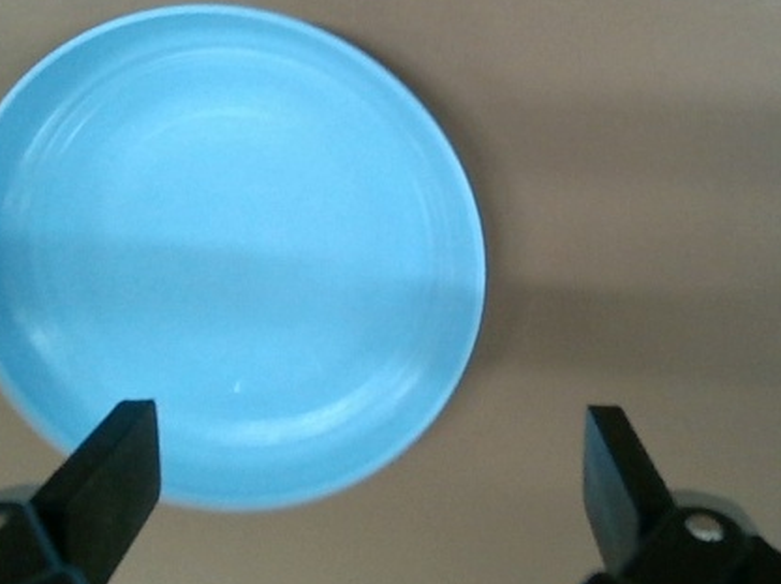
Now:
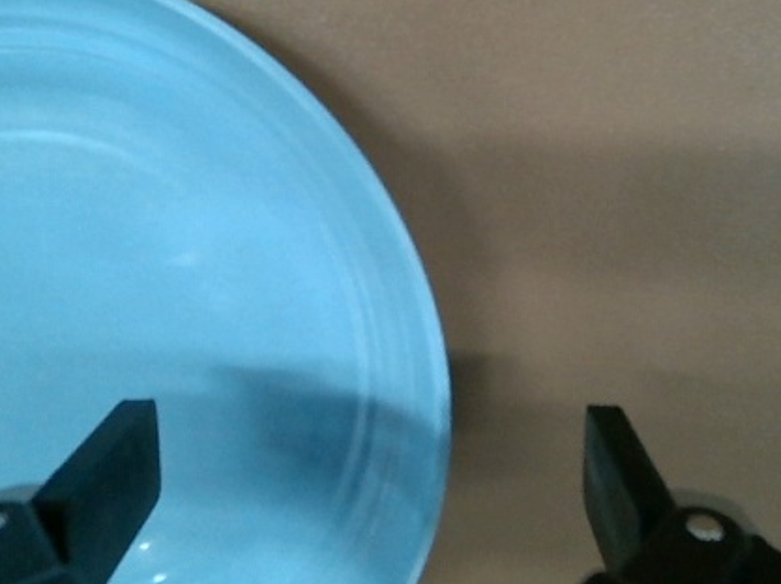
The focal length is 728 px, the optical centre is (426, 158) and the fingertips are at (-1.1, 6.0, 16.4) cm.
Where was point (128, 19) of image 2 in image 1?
[280, 41]
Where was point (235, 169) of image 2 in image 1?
[350, 129]
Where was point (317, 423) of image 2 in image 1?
[404, 297]
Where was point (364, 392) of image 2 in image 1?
[431, 276]
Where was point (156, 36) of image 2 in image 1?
[302, 51]
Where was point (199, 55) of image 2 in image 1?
[324, 59]
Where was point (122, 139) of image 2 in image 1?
[282, 112]
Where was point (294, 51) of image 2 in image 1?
[384, 54]
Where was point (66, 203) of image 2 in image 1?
[247, 154]
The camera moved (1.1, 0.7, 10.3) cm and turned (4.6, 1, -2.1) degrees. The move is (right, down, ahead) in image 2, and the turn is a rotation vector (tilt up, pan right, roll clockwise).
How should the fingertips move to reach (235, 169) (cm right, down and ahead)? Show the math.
Same point in image 1: (350, 129)
Lens distortion: small
Without the rotation = (350, 129) rotated by (-4.6, -1, 2.1) degrees = (337, 184)
Parallax in x = 337 - 235 = 102 px
Pixels from centre = 337 - 426 = -89 px
Depth = (focal length · move right - pixels from centre · move ahead) / parallax = (728 · 1.1 - (-89) · 10.3) / 102 = (800.8 - (-916.7)) / 102 = 1717.5 / 102 = 16.8 cm
Right of the camera = (x - centre x) · depth / focal length = (235 - 426) · 16.8 / 728 = -4.4 cm
Down from the camera = (y - centre y) · depth / focal length = (169 - 158) · 16.8 / 728 = 0.3 cm
From the fingertips = (right, down, depth) - fingertips = (-4.4, 0.3, 16.8) - (-1.1, 6.0, 16.4) = (-3.3, -5.7, 0.4) cm
Between the fingers? no
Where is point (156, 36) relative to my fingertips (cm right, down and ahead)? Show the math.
Same point in image 1: (302, 51)
Lens distortion: small
Without the rotation = (302, 51) rotated by (-4.6, -1, 2.1) degrees = (293, 105)
Parallax in x = 293 - 156 = 137 px
Pixels from centre = 293 - 426 = -133 px
Depth = (focal length · move right - pixels from centre · move ahead) / parallax = (728 · 1.1 - (-133) · 10.3) / 137 = (800.8 - (-1369.9)) / 137 = 2170.7 / 137 = 15.8 cm
Right of the camera = (x - centre x) · depth / focal length = (156 - 426) · 15.8 / 728 = -5.9 cm
Down from the camera = (y - centre y) · depth / focal length = (36 - 158) · 15.8 / 728 = -2.6 cm
From the fingertips = (right, down, depth) - fingertips = (-5.9, -2.6, 15.8) - (-1.1, 6.0, 16.4) = (-4.8, -8.6, -0.6) cm
Between the fingers? no
